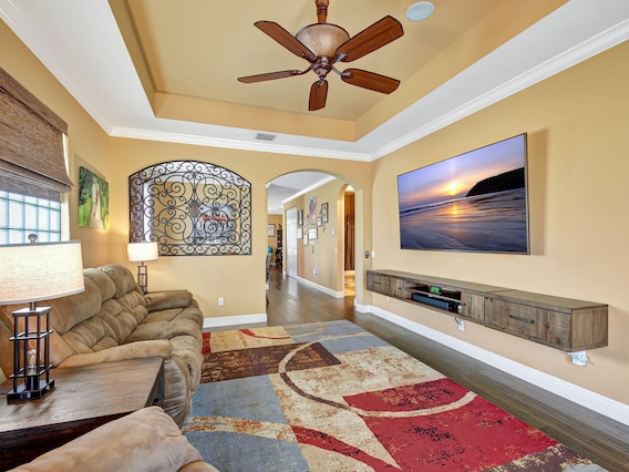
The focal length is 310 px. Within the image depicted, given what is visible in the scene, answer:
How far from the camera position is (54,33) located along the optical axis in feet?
7.42

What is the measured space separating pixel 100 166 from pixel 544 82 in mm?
4768

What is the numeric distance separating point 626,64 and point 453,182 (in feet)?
5.05

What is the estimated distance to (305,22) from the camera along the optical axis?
8.59 feet

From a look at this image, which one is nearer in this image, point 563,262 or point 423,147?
point 563,262

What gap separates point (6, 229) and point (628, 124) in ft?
14.1

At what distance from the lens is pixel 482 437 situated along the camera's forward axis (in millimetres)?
2055

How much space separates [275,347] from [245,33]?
10.6 feet

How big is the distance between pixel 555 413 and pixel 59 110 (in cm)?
468

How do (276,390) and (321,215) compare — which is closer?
(276,390)

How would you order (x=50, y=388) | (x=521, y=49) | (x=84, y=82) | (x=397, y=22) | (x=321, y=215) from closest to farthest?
(x=50, y=388)
(x=397, y=22)
(x=521, y=49)
(x=84, y=82)
(x=321, y=215)

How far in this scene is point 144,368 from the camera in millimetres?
1713

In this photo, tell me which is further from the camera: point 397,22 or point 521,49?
point 521,49

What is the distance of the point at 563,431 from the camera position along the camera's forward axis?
213cm

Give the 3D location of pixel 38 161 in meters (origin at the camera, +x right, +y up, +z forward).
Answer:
(-1.99, 0.54, 2.25)

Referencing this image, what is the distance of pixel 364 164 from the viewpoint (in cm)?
549

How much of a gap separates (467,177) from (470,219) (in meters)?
0.44

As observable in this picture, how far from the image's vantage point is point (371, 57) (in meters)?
3.06

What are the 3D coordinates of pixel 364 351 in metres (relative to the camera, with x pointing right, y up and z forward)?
(0.57, -1.31, 3.53)

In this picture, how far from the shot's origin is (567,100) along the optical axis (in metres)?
2.55

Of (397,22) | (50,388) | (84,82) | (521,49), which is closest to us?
(50,388)

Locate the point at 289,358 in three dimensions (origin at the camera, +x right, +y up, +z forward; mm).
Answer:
(-265, -1317, 3356)

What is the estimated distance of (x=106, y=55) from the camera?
2561 millimetres
